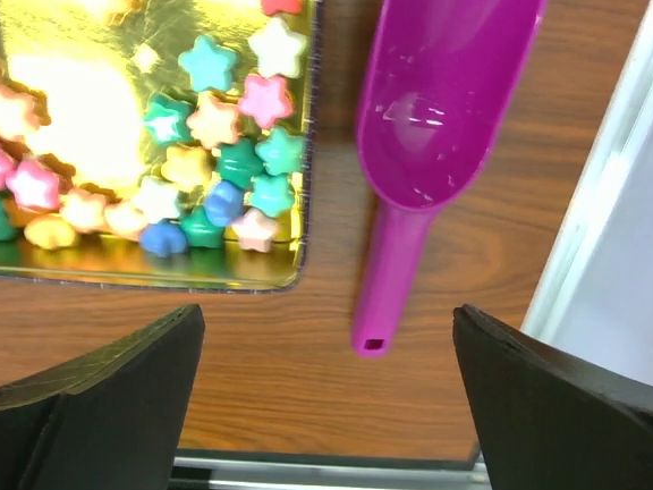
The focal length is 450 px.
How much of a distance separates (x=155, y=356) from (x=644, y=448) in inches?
3.96

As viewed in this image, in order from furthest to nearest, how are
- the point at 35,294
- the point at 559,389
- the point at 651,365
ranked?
the point at 651,365 > the point at 35,294 > the point at 559,389

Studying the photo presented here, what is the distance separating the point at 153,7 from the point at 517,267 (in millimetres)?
231

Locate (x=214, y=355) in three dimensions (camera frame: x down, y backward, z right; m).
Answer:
(0.074, -0.295, -0.074)

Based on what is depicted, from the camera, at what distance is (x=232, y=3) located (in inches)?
7.51

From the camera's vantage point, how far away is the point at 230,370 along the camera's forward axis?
302 millimetres

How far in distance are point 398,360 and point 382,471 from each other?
0.123 meters

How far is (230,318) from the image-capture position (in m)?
0.280

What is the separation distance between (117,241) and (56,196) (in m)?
0.035

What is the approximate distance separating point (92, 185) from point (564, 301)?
11.32 inches

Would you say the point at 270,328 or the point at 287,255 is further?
the point at 270,328

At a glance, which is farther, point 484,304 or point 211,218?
point 484,304

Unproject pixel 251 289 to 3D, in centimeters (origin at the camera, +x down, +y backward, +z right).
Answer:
(2.1, -20.9, -3.5)

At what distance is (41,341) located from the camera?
28.7 centimetres

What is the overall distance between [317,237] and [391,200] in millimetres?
67

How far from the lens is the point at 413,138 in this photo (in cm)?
20.6

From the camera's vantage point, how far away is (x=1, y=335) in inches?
11.16

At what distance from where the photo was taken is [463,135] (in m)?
0.197

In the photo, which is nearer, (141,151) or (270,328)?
(141,151)

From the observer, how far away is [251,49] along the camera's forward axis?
0.198 metres

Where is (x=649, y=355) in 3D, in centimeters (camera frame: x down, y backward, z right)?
(7.5, -29.5, 21.9)

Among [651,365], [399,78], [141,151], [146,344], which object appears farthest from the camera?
[651,365]

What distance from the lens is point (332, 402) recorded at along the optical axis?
31.8cm
